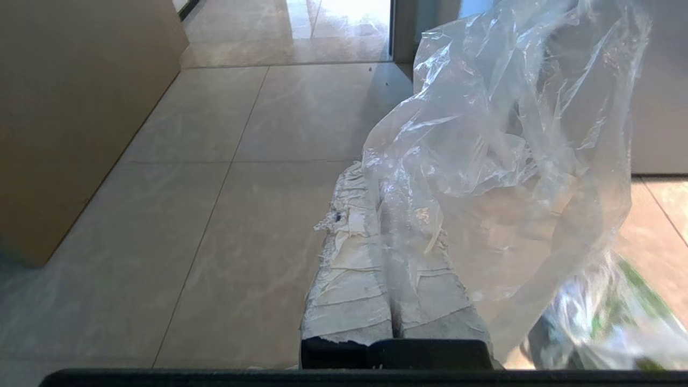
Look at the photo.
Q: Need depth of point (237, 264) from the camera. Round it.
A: About 86 centimeters.
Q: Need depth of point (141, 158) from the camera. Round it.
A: About 115 centimeters.
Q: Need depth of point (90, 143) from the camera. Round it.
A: About 104 centimeters.
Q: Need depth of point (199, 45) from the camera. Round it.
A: About 169 centimeters.
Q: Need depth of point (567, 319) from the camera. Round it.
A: About 63 centimeters.
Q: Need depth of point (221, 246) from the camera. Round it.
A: About 90 centimeters.
